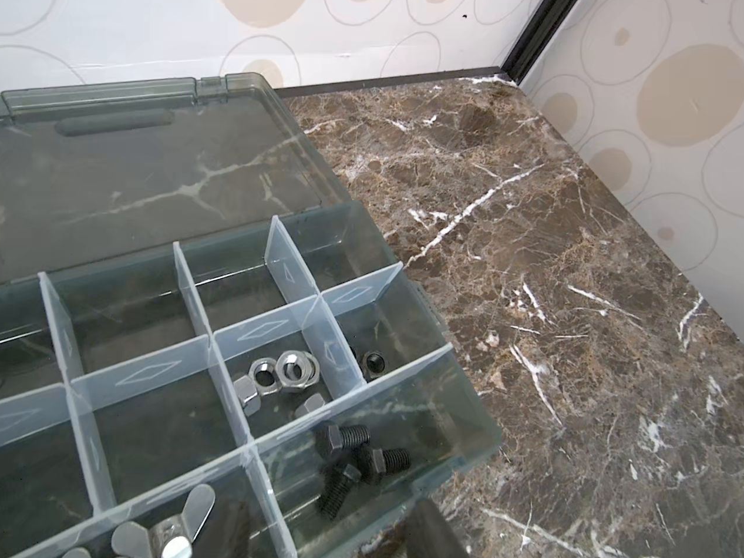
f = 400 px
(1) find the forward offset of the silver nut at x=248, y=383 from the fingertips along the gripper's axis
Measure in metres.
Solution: 0.138 metres ahead.
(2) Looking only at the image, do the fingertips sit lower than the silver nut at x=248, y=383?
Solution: Yes.
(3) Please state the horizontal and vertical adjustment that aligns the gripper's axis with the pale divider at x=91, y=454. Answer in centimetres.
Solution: The in-plane displacement from the gripper axis to the pale divider at x=91, y=454 amounts to 11.7 centimetres to the left and 6.6 centimetres down.
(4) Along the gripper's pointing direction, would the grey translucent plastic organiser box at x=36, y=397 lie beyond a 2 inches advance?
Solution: Yes.
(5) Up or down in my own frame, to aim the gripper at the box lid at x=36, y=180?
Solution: In the tool frame, pointing straight at the box lid at x=36, y=180 requires the gripper to move up.
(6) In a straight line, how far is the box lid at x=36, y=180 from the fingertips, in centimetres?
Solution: About 34.0 centimetres.
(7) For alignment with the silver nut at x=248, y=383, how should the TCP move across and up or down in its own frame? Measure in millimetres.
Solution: The in-plane displacement from the gripper axis to the silver nut at x=248, y=383 amounts to 50 millimetres to the left and 70 millimetres down.
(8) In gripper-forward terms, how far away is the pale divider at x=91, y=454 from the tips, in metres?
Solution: About 0.080 metres along the axis.
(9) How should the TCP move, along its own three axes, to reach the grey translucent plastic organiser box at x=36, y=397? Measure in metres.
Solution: It's 0.143 metres to the left, 0.041 metres down and 0.090 metres forward.
